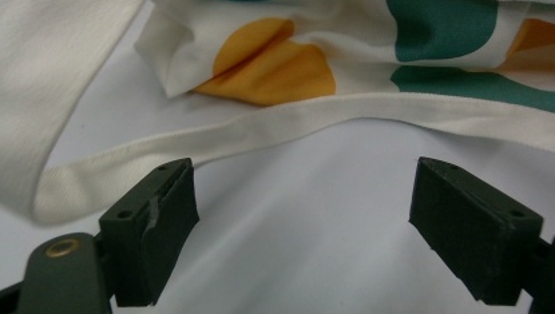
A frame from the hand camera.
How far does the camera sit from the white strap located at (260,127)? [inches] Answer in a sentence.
The camera's distance to the white strap located at (260,127) comes out to 6.2 inches.
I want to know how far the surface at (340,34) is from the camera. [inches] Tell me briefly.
The surface at (340,34) is at a depth of 5.9 inches.
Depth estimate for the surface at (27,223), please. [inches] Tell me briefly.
The depth at the surface at (27,223) is 5.9 inches.
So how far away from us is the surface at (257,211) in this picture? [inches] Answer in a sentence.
The distance between the lens and the surface at (257,211) is 5.7 inches.
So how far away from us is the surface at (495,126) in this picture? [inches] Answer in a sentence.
Looking through the camera, the surface at (495,126) is about 5.8 inches away.
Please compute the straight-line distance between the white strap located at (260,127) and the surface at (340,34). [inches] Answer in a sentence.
Measured point to point, the white strap located at (260,127) and the surface at (340,34) are 2.5 inches apart.
